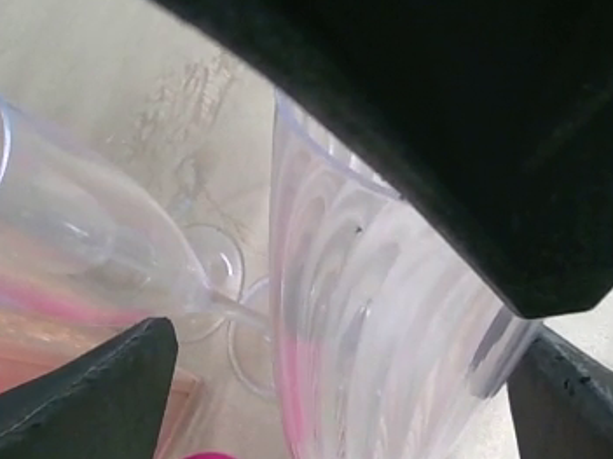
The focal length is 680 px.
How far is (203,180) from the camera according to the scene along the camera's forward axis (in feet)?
1.361

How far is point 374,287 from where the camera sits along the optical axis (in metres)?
0.112

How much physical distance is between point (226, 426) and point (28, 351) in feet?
0.399

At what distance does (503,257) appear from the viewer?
0.230ft

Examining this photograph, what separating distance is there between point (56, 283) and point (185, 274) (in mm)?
60

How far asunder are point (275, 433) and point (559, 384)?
0.257m

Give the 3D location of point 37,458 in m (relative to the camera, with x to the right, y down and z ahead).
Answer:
(-0.035, 0.030, 0.092)

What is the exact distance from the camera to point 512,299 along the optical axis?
79 millimetres

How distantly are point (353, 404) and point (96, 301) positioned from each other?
0.114 m

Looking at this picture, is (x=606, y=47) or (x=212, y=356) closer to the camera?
(x=606, y=47)

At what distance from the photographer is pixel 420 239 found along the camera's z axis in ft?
0.339

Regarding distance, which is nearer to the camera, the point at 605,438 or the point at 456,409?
the point at 605,438

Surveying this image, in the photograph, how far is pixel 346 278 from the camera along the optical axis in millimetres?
115

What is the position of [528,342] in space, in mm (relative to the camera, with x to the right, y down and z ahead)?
(42, 21, 125)

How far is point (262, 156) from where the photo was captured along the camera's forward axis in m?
0.402

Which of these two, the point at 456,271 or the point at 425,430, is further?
the point at 425,430

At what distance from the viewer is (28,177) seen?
0.570 feet

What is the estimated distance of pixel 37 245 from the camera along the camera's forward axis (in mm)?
183

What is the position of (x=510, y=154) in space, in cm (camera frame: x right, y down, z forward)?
(1.8, -0.7, 5.9)

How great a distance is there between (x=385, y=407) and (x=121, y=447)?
4.7 centimetres

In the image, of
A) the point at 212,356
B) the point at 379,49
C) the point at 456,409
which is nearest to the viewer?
the point at 379,49

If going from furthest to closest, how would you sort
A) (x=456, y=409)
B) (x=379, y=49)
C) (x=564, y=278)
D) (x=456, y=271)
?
(x=456, y=409) > (x=456, y=271) > (x=564, y=278) > (x=379, y=49)
